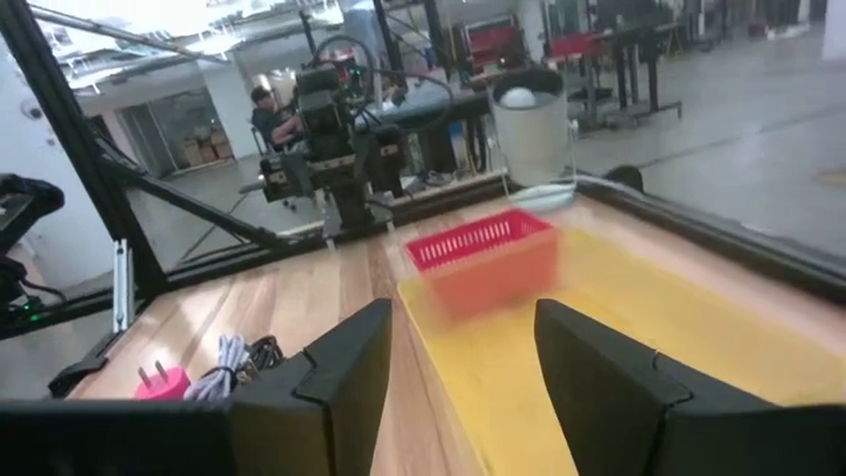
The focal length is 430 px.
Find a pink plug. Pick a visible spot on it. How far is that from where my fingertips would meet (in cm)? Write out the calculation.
Where the fingertips would meet: at (467, 314), depth: about 10.9 cm
Pink plug: at (163, 388), depth: about 32.0 cm
Forward = object depth - fingertip depth = 32.0 - 10.9 = 21.1 cm
Right of the fingertips: about -20.8 cm
Down from the fingertips: about 9.2 cm
Straight-line distance = sqrt(forward^2 + right^2 + down^2) = sqrt(21.1^2 + (-20.8)^2 + 9.2^2) = 31.0 cm
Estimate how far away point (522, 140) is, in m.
0.630
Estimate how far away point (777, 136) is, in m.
3.110
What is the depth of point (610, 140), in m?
3.824
